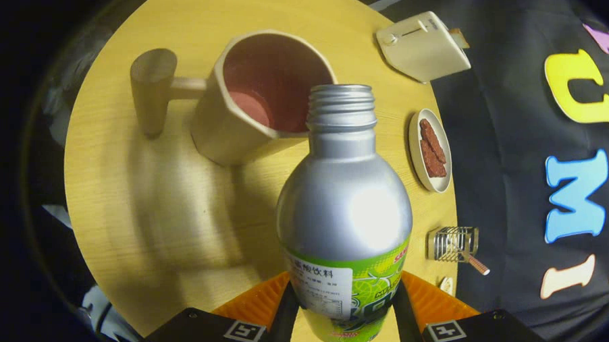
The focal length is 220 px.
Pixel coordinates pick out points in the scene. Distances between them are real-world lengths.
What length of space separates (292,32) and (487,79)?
627 millimetres

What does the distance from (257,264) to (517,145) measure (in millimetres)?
758

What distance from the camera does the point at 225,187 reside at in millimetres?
229

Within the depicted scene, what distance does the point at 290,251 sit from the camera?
89 mm

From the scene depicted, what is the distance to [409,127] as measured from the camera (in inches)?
17.07

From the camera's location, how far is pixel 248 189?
242 millimetres

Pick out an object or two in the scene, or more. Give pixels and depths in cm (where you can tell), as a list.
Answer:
- cream toaster [422, 46]: 35.4 cm
- small oval dish [430, 151]: 44.7 cm
- table [134, 204]
- small wire rack [453, 243]
- cup [260, 97]
- wooden handle [153, 92]

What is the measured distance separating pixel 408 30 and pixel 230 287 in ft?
2.027

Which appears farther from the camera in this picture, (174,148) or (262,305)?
(174,148)

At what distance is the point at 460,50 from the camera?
1.102 feet

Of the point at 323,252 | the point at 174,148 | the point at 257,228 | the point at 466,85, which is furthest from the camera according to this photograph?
the point at 466,85

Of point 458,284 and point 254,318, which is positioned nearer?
point 254,318

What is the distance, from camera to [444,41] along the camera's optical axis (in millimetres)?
317

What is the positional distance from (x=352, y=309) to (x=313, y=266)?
42mm

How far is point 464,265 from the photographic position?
0.580 m

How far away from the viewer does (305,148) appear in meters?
0.293

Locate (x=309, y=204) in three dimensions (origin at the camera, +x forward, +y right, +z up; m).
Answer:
(0.081, 0.002, -0.014)

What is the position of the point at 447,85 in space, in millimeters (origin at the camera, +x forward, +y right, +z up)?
(590, 469, 356)
